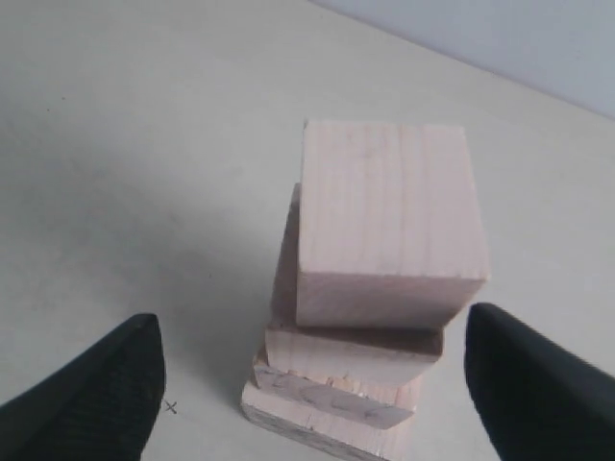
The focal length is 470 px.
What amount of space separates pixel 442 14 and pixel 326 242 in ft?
1.294

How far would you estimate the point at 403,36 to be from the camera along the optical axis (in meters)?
0.461

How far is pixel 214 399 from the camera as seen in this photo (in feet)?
0.959

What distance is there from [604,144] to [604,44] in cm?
8.1

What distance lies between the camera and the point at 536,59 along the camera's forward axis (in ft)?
1.353

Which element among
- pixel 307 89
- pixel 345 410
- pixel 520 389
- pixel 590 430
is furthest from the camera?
pixel 307 89

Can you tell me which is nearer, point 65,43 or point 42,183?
point 42,183

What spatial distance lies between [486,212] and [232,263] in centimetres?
19.6

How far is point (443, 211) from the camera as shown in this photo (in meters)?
0.099

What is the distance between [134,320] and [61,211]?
282mm

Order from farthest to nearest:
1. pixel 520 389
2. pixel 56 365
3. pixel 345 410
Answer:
1. pixel 56 365
2. pixel 345 410
3. pixel 520 389

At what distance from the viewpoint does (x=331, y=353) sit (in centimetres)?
13.7

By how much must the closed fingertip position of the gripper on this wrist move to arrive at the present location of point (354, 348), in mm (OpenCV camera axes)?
(11, 3, 8)

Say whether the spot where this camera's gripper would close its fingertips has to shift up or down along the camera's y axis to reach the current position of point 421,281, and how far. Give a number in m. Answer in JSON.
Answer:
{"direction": "up", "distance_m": 0.020}

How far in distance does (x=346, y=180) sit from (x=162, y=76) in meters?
0.370

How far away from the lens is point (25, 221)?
350 millimetres

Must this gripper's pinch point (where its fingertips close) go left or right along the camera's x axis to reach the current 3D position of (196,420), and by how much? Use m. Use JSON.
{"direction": "left", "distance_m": 0.067}

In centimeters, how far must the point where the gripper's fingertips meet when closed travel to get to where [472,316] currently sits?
4.0

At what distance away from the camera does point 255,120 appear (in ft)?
1.327

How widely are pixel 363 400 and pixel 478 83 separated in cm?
34.9

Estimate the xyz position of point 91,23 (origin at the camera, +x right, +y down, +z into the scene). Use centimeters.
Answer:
(-20.5, -18.1, 45.7)

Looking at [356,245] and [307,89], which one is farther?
[307,89]

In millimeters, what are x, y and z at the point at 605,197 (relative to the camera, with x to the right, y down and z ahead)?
(234, -12, 374)

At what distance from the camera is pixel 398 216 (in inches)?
3.87

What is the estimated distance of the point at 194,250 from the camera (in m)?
0.342

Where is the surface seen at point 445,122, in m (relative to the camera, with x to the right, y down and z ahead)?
(0.119, -0.077, 0.408)

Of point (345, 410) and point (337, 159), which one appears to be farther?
point (345, 410)
